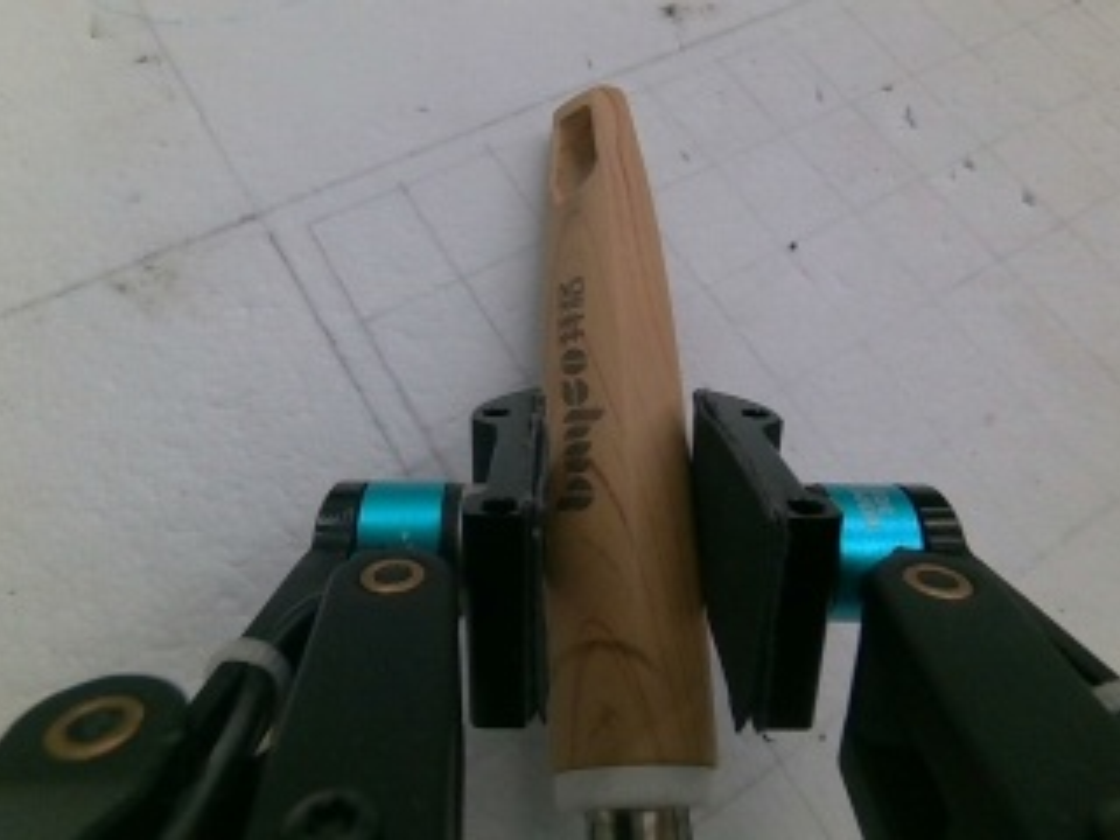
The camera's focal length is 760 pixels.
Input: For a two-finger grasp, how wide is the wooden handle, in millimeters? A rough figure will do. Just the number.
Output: 17
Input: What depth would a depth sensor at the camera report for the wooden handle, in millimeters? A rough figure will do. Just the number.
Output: 82
